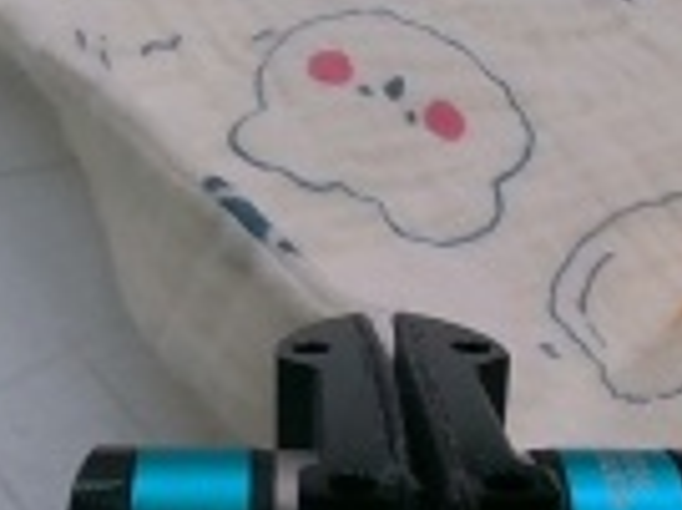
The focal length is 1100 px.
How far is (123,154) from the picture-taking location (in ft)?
0.557

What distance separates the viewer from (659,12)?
0.236 meters

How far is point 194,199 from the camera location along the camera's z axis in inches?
6.34

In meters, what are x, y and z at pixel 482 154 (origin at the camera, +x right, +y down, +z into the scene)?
(0.024, -0.017, 0.196)

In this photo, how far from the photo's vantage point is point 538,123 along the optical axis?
204mm

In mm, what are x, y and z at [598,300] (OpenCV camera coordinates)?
(40, 8, 176)

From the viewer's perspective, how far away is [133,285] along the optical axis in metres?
0.162

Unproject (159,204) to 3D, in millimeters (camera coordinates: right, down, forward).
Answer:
(-27, -7, 164)

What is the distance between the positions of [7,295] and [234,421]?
1.72 inches

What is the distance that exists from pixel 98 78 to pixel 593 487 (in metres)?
0.120

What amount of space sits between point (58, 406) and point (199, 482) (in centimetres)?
7.1

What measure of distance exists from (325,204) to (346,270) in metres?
0.016

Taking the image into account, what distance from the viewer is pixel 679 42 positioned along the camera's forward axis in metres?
0.229

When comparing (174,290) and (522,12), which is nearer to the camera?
(174,290)

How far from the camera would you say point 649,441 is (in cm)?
15.1

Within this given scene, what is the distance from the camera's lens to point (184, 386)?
0.501 ft

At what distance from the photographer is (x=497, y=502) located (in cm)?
7.6

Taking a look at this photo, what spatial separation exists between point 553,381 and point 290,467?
8.4cm
